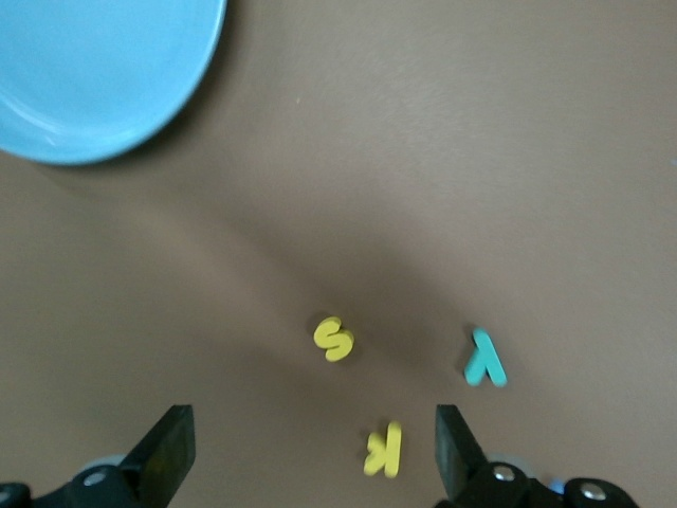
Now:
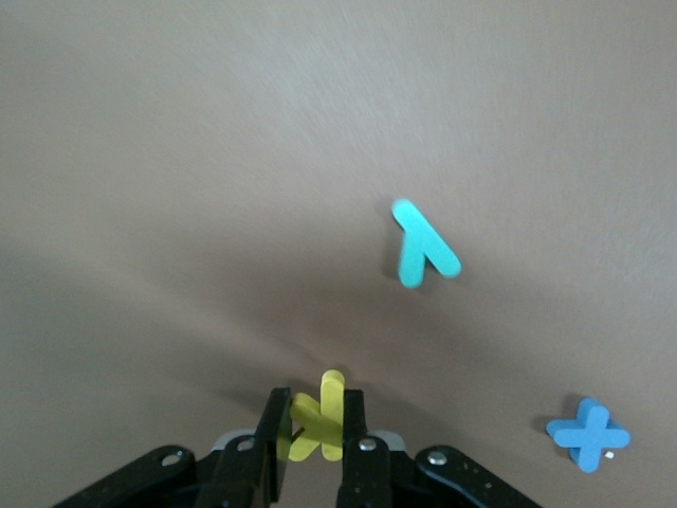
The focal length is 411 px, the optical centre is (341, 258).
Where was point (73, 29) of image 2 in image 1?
[313, 168]
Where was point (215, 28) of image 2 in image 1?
[402, 194]
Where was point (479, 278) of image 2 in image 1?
[514, 389]
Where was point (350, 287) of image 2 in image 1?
[432, 370]
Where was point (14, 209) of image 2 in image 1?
[234, 260]
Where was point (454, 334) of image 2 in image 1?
[486, 418]
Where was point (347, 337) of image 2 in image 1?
[419, 399]
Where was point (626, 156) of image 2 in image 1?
[629, 345]
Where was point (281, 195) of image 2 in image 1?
[408, 304]
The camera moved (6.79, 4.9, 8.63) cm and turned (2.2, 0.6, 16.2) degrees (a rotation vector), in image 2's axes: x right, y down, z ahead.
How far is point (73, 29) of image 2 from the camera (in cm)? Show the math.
Match in image 1: (313, 168)
Lens distortion: small
Corrected for the turn = (313, 168) rotated by (-2.2, -0.6, -16.2) degrees = (287, 196)
Parallax in x = 287 - 73 = 214 px
Pixels from centre = 287 - 341 = -54 px
Depth = (focal length * move right - pixels from centre * move ahead) / parallax = (411 * 6.79 - (-54) * 8.63) / 214 = (2790.69 - (-466.02)) / 214 = 3256.71 / 214 = 15.2 cm
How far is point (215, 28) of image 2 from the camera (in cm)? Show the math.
Match in image 1: (402, 194)
Lens distortion: small
Corrected for the turn = (402, 194) rotated by (-2.2, -0.6, -16.2) degrees = (379, 196)
Parallax in y = 196 - 28 = 168 px
Pixels from centre = 196 - 258 = -62 px
Depth = (focal length * move down - pixels from centre * move ahead) / parallax = (411 * 4.9 - (-62) * 8.63) / 168 = (2013.9 - (-535.06)) / 168 = 2548.96 / 168 = 15.2 cm
